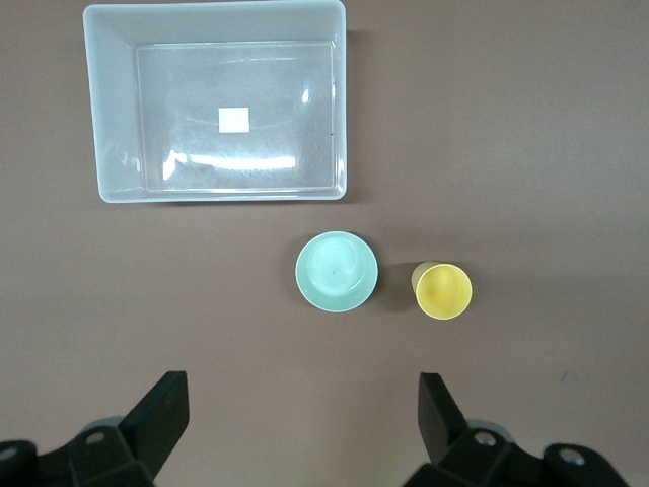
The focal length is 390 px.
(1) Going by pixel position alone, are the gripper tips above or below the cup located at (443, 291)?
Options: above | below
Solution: below
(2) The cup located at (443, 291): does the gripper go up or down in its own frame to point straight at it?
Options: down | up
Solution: down
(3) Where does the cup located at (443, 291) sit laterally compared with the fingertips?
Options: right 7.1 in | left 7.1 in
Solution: right 7.1 in
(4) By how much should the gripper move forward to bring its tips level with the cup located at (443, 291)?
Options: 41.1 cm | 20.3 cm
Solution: 41.1 cm
